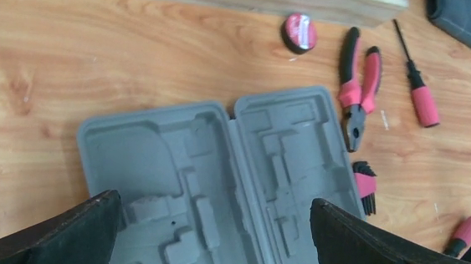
<question>If the robot picked up the pink-handled screwdriver at (458, 241), would it need to carry it left or right to reach the grey tool case at (214, 251)?</question>
<answer>Left.</answer>
<question>The grey tool case at (214, 251) stays put; to reach it, must the pink-handled screwdriver at (458, 241) move farther from the camera or closer to it?</question>
<answer>Closer.</answer>
